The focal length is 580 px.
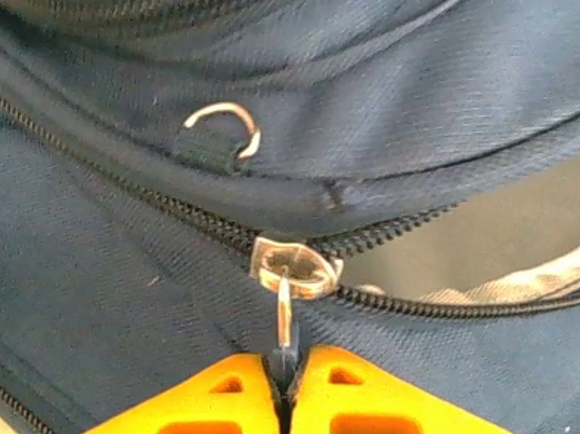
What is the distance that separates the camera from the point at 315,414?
7.2 centimetres

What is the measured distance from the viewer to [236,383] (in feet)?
0.27

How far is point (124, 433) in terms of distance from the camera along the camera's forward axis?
6.9cm

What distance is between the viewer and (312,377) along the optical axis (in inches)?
3.22

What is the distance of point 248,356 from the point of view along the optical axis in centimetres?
9.1

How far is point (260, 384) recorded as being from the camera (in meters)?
0.08

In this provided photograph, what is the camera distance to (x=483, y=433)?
6.8 centimetres

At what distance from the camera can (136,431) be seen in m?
0.07

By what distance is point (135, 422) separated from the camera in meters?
0.07
